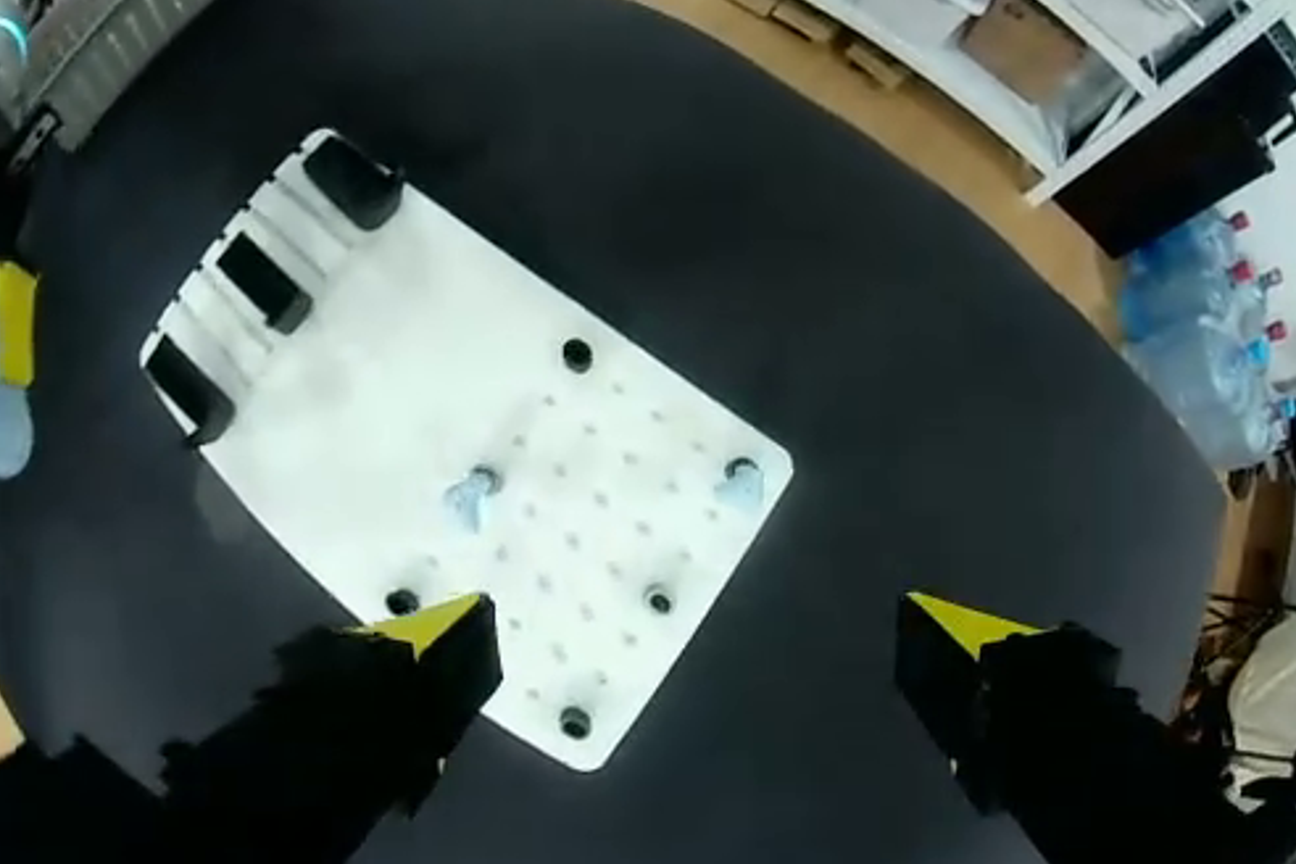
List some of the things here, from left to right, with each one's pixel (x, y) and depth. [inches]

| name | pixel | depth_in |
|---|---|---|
| white perforated board | [443, 422] | 7.9 |
| light blue plastic piece | [470, 496] | 6.7 |
| light blue plastic piece | [744, 483] | 8.2 |
| clear plastic water bottle | [1157, 301] | 45.8 |

